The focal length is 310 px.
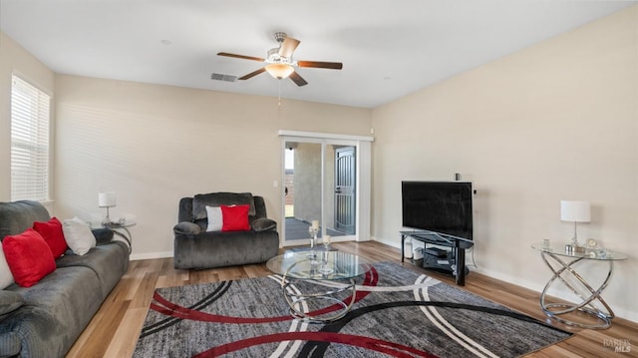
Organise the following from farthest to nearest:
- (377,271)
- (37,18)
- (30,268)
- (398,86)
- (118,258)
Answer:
(398,86), (377,271), (118,258), (37,18), (30,268)

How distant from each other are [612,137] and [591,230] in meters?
0.92

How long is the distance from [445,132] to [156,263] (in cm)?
478

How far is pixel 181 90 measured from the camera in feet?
16.8

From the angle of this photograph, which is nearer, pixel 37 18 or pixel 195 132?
pixel 37 18

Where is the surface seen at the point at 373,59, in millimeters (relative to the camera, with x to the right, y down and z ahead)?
(687, -1512, 3926)

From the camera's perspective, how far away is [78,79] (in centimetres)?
458

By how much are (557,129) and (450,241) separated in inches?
68.5

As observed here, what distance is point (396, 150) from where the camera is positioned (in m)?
5.86

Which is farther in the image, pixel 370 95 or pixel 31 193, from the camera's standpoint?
pixel 370 95

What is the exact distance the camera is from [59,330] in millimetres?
2062

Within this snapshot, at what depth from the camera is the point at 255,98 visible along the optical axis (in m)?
5.59

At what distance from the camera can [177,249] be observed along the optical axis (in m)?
4.14

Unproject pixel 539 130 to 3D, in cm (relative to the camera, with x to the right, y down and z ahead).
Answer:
(249, -55, 350)

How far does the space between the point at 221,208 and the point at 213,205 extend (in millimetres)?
186

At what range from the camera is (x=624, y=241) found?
284 centimetres

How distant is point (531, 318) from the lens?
2814 mm

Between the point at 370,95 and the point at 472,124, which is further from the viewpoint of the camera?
the point at 370,95

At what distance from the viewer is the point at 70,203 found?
4.55m

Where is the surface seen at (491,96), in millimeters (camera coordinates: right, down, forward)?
(2242, -1073, 4027)

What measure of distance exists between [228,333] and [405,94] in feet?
15.2

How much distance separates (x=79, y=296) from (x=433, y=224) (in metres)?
3.97

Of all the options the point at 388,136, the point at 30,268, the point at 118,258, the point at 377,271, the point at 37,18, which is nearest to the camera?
the point at 30,268
